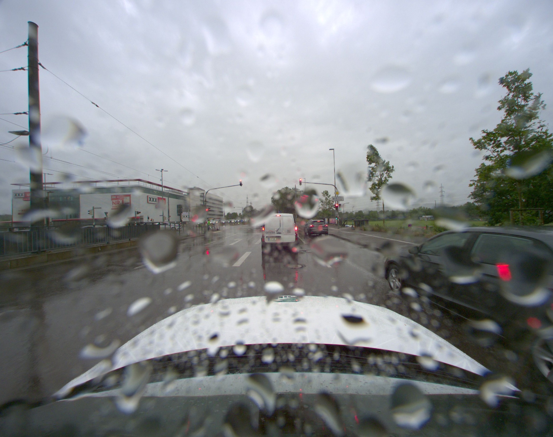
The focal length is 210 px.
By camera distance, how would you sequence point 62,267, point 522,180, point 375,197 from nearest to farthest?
point 62,267, point 522,180, point 375,197

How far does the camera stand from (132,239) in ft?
39.6

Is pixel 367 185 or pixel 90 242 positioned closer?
pixel 90 242

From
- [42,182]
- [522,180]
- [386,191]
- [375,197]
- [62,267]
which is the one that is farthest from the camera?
[375,197]

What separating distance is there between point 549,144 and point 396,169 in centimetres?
1246

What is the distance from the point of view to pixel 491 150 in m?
9.02

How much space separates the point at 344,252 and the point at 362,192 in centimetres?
780

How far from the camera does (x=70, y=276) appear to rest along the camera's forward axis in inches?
322

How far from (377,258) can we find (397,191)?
13831 mm

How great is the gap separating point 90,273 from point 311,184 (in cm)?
2290

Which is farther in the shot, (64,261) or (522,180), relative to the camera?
(522,180)

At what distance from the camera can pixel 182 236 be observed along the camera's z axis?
17.5 m

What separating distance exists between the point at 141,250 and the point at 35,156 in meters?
5.33

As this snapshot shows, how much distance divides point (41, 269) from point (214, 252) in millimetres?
5550

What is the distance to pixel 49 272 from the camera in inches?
283

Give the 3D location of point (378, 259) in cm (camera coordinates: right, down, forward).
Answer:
(349, 149, 739)

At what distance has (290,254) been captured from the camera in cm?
943

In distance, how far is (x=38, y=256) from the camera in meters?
7.06

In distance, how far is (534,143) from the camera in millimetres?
9045

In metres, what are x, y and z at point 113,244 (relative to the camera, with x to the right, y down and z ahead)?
(-8.20, 1.31, 10.15)

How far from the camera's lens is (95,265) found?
9.38 meters

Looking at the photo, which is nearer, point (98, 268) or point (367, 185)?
point (98, 268)

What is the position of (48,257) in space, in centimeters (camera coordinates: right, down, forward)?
(-823, 141, 733)
